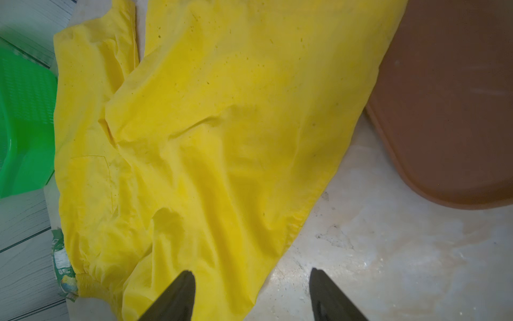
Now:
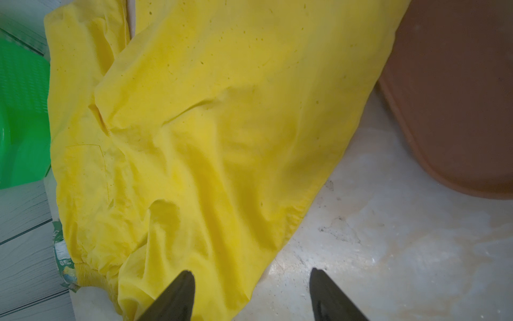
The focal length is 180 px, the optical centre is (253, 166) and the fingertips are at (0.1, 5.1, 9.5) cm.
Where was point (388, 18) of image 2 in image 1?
[371, 56]
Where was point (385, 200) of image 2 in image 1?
[374, 209]
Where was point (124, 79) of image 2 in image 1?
[134, 96]
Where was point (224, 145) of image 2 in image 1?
[229, 160]
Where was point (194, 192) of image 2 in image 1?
[199, 202]
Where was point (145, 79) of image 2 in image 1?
[154, 97]
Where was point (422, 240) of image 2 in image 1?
[407, 245]
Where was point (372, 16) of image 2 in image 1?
[358, 53]
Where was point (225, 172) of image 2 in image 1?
[230, 184]
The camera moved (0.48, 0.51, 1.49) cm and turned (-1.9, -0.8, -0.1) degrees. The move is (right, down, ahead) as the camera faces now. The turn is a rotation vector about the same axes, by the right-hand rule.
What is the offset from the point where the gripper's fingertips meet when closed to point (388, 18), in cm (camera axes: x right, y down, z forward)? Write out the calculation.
Match in image 1: (371, 56)
Lens distortion: small
With the camera's turn undone = (371, 56) rotated by (1.9, 0.8, 0.1) degrees = (377, 47)
Shift in y = 47 - 18 = 29 px
Pixels from centre = 47 - 166 = -119 px
Depth = (focal length * move down - pixels from centre * move ahead) / shift = (180 * 0.51 - (-119) * 1.49) / 29 = (91.8 - (-177.31)) / 29 = 269.11 / 29 = 9.3 cm
Right of the camera: about 7.0 cm
Down from the camera: about -7.1 cm
Offset = (right, down, depth) - fingertips = (7.0, -7.1, 9.3) - (0.1, 5.1, 9.5) = (6.9, -12.2, -0.2) cm
If I closed now, would that point be between the fingertips? no
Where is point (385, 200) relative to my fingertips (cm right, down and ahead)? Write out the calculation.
Match in image 1: (374, 209)
Lens distortion: small
With the camera's turn undone = (374, 209) rotated by (1.9, 0.8, 0.1) degrees = (377, 203)
Shift in x = 377 - 385 = -8 px, too small to triangulate
Estimated depth: about 12.3 cm
Right of the camera: about 9.0 cm
Down from the camera: about 2.1 cm
Offset = (right, down, depth) - fingertips = (9.0, 2.1, 12.3) - (0.1, 5.1, 9.5) = (8.9, -3.0, 2.8) cm
If I closed now, would that point be between the fingertips? no
